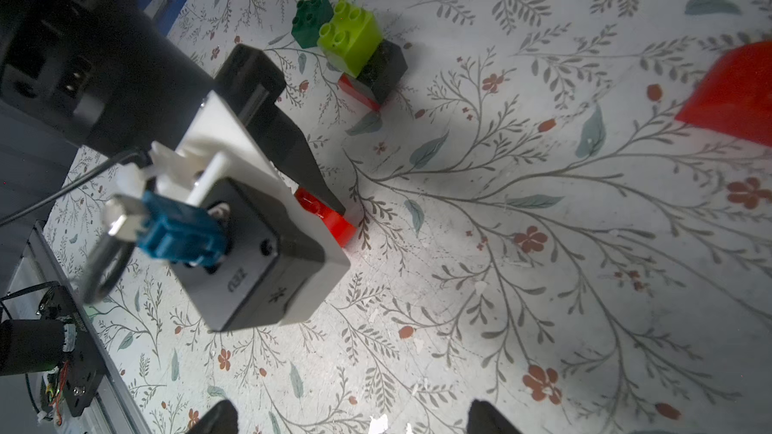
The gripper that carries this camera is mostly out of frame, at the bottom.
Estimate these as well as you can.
how far sideways is the lime green brick seen at (349, 40) from the tool tip
Left by 0.6 cm.
How far forward until the jaws are level with the lime green brick seen at (349, 40)?
(A) 16.9 cm (B) 33.6 cm
A
The lime green brick seen at (349, 40) relative to the end effector axis, up/down, as seen from the wrist camera?
(A) down by 12.0 cm (B) up by 12.0 cm
B
